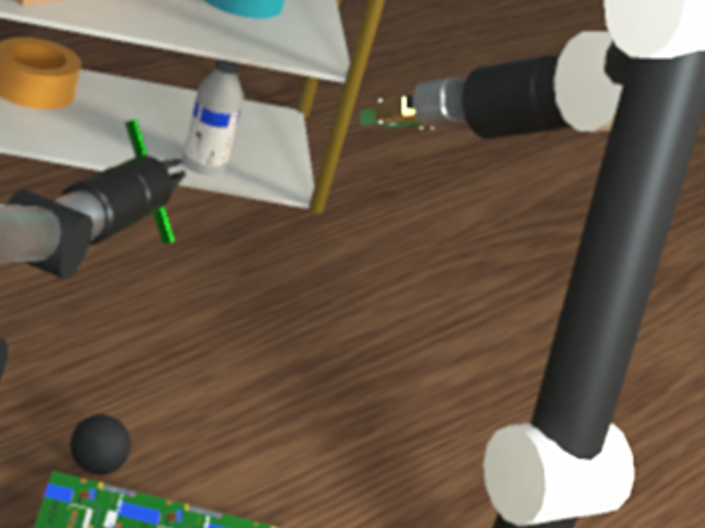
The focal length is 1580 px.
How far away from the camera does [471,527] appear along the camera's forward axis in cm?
153.6

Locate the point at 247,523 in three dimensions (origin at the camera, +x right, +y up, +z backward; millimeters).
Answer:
(-93, -231, -1400)

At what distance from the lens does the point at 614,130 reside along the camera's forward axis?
1185mm

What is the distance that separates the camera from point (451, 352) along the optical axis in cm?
180.3

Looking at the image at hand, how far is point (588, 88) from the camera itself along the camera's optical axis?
4.219ft

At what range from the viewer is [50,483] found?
137.2 cm

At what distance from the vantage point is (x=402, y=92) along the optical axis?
2.408 m

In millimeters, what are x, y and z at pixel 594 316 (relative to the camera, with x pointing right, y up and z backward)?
(181, -40, -1219)

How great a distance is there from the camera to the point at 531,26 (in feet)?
9.171

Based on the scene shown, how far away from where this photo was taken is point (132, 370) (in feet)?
5.272

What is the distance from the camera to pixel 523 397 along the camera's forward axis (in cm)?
176.0
